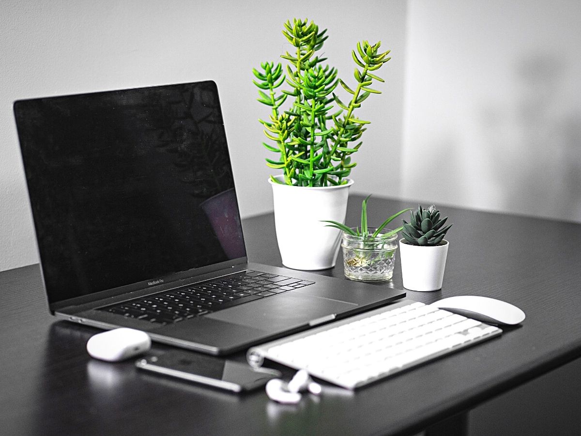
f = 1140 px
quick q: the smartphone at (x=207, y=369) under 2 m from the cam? Yes.
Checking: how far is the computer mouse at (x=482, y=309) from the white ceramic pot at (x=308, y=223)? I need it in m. 0.29
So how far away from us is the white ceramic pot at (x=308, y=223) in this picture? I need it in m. 1.46
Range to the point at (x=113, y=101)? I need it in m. 1.34
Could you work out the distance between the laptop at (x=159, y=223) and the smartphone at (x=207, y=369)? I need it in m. 0.31
